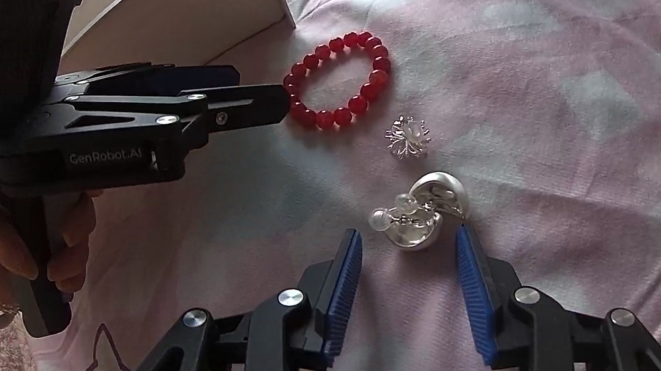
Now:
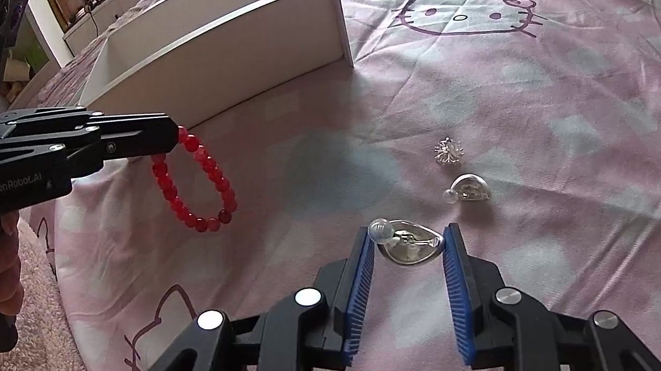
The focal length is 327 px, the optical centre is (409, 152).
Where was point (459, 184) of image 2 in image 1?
[419, 190]
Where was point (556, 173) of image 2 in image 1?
[576, 168]
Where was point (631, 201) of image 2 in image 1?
out of view
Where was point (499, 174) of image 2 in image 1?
[485, 171]
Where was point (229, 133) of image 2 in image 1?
hidden
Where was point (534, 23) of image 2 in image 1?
out of view
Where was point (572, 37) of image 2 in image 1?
out of view
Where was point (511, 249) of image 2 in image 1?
hidden
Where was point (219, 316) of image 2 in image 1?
on the gripper
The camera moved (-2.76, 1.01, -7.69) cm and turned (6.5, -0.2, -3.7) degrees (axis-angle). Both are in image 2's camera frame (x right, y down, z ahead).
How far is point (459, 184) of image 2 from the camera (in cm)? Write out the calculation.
Same point in image 1: (419, 190)
Lens distortion: small
With the camera's turn undone = (419, 190) rotated by (-6.5, 0.2, 3.7) degrees = (417, 229)
Parallax in y = 229 - 184 = 45 px
Pixels from centre = 229 - 152 = 77 px
Depth = (focal length * move down - pixels from centre * move ahead) / parallax = (327 * 1.01 - 77 * (-7.69)) / 45 = (330.27 - (-592.13)) / 45 = 922.4 / 45 = 20.5 cm
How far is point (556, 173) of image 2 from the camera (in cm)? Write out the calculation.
Same point in image 1: (576, 168)
Lens distortion: too large to triangulate
Depth by eye ~ 19.6 cm
